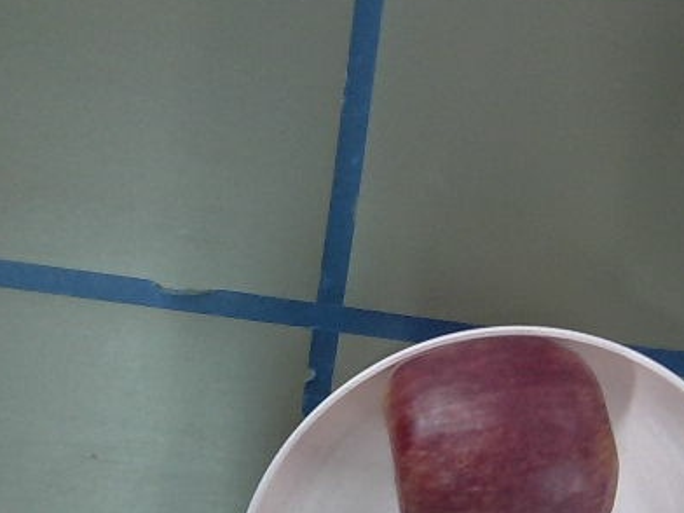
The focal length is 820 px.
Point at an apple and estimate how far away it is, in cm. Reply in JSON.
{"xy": [505, 454], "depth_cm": 22.7}
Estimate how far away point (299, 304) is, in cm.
30.0
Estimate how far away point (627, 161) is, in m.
0.30
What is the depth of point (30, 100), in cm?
28.2
